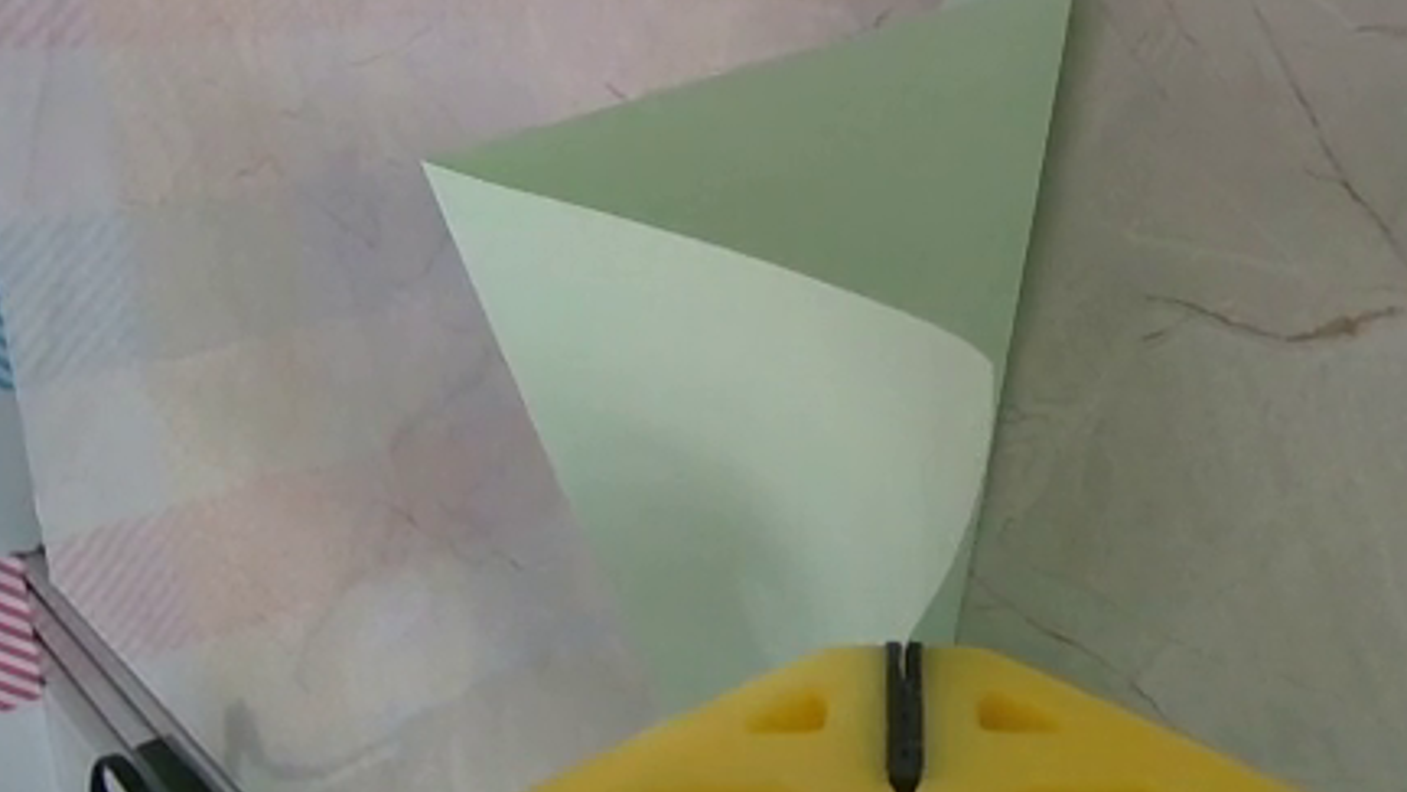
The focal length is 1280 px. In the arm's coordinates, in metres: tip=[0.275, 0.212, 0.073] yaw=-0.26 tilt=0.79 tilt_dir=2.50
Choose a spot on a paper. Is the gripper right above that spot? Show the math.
Paper: pixel (747, 278)
Going straight down, the gripper lands at: (1310, 472)
Offset right in the picture: about -0.038 m
Offset up in the picture: about 0.024 m
Picture right, in the arm's axes = (cos(yaw), sin(yaw)) = (cos(-0.26), sin(-0.26)) = (0.966, -0.257)
Picture up, in the arm's axes = (-sin(yaw), cos(yaw)) = (0.257, 0.966)
Move = offset right * picture right + offset up * picture up = -0.038 * (0.966, -0.257) + 0.024 * (0.257, 0.966) = (-0.031, 0.033) m
New position = tip + move = (0.275, 0.212) + (-0.031, 0.033) = (0.244, 0.245) m
Length of the move = sqrt((-0.031)^2 + 0.033^2) = 0.045 m
Lined up (within 0.02 m)? 0.045 >= 0.02, so no
